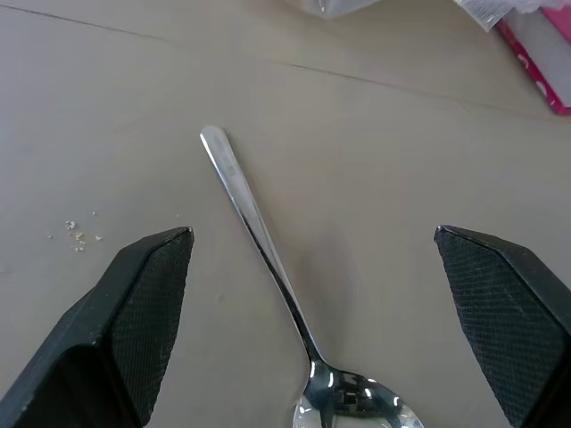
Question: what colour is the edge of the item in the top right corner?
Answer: It's pink with small pale marks.

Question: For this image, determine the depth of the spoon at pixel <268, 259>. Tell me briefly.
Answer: About 0.147m from the camera.

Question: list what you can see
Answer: spoon, gripper fingers, crumbs, clear plastic, pink-edged item, tabletop

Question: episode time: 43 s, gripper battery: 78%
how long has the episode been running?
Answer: It's been running for 43 s.

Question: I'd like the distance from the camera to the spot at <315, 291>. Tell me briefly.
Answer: That's 0.143m.

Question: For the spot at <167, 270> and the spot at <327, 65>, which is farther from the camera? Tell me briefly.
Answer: I think the spot at <327, 65>.

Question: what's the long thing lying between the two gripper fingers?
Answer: It's a metal spoon.

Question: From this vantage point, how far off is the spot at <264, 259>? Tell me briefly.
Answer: It's roughly 0.147m from the lens.

